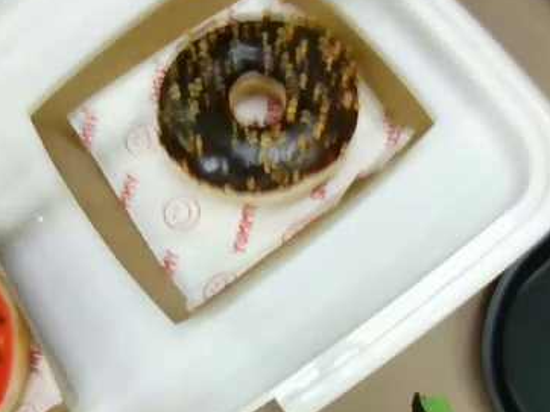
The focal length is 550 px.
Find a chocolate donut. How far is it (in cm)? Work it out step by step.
Pixel: (284, 57)
Edge pixels: (158, 107), (357, 107)
Span in the image = 357 − 158 = 199 px
Real span ≈ 8.9 cm
Distance from the camera = focal length × real span ÷ span in the image = 550 × 8.9 ÷ 199 = 24.6 cm
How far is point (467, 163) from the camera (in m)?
0.241
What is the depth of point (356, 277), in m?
0.246
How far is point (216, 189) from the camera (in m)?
0.236
